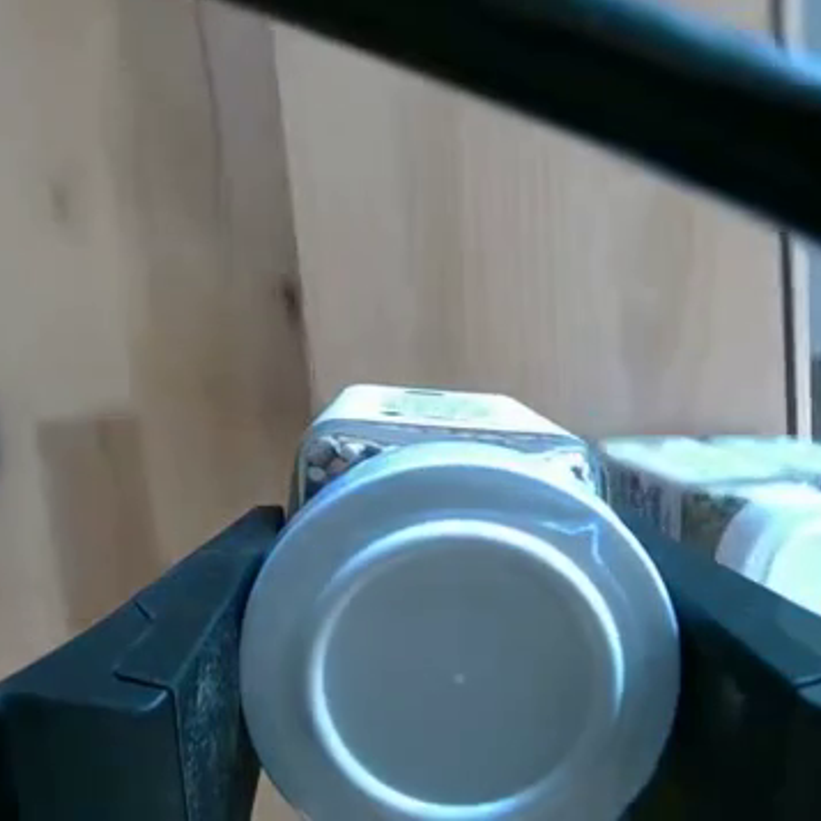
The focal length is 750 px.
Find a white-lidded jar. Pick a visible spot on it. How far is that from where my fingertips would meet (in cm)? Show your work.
Where the fingertips would meet: pixel (436, 537), depth ≈ 10.9 cm
White-lidded jar: pixel (465, 651), depth ≈ 7.3 cm
Forward = object depth − fingertip depth = 7.3 − 10.9 = -3.6 cm
Right of the fingertips ≈ -0.1 cm
Down from the fingertips ≈ 0.5 cm
Total distance = √(forward² + right² + down²) = √((-3.6)² + (-0.1)² + 0.5²) = 3.6 cm
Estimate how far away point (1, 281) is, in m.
0.308
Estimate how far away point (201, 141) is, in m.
0.312
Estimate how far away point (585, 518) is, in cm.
7.4
